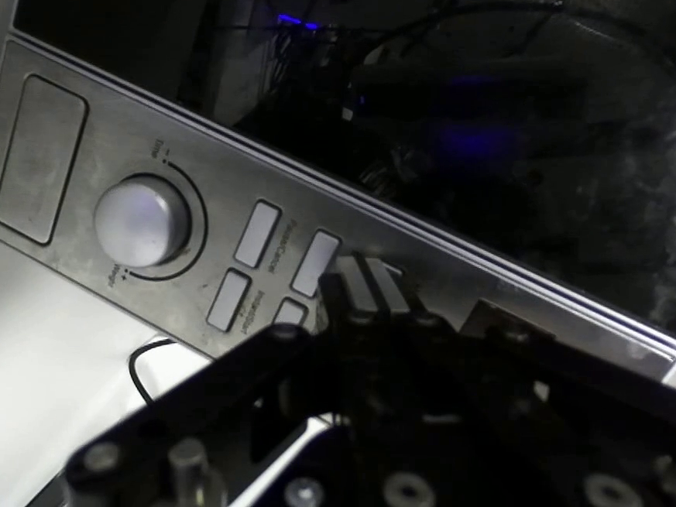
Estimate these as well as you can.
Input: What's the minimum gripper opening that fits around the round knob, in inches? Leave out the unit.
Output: 1.3
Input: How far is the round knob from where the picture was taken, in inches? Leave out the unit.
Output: 7.5
